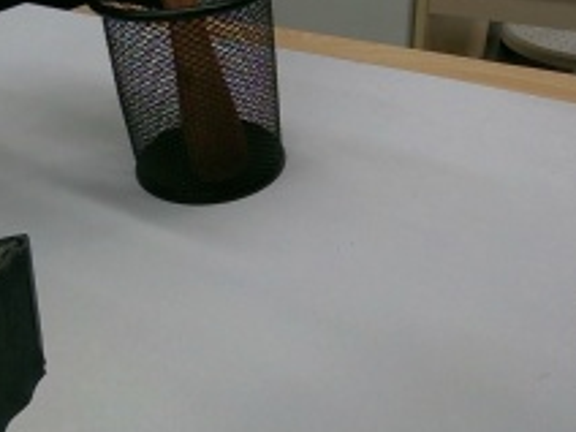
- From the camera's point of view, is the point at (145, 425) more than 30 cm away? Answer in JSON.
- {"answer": false}
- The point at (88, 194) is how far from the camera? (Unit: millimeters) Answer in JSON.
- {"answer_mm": 312}
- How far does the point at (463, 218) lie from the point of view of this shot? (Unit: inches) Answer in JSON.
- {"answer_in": 11.1}
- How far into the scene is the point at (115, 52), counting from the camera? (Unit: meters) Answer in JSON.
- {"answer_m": 0.269}
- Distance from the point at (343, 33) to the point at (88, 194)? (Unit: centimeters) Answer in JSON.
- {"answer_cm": 138.4}
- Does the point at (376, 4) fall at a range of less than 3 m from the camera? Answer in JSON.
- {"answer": true}
